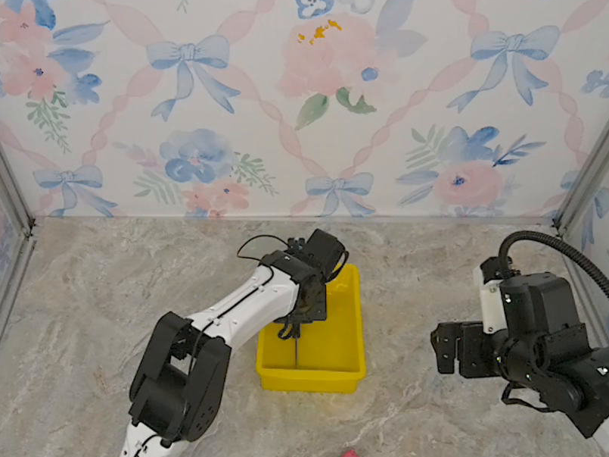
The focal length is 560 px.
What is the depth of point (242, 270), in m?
1.14
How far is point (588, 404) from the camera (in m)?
0.52
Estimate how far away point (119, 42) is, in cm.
95.3
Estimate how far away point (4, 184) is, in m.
1.15
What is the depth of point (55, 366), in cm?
100.8
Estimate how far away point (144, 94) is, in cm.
103.5
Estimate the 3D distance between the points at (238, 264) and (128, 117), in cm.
35.5
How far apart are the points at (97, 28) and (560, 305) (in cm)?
81.2
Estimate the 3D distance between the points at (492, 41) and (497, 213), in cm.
41.4
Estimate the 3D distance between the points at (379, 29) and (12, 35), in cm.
61.0
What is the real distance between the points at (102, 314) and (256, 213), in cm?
40.1
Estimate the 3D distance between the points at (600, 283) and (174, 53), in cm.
75.6
